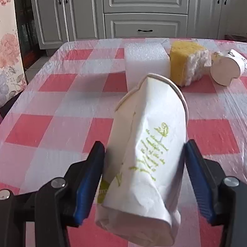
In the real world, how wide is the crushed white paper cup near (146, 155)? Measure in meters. 0.044
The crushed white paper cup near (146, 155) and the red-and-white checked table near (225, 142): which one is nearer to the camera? crushed white paper cup
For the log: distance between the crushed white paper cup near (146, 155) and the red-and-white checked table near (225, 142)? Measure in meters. 0.148
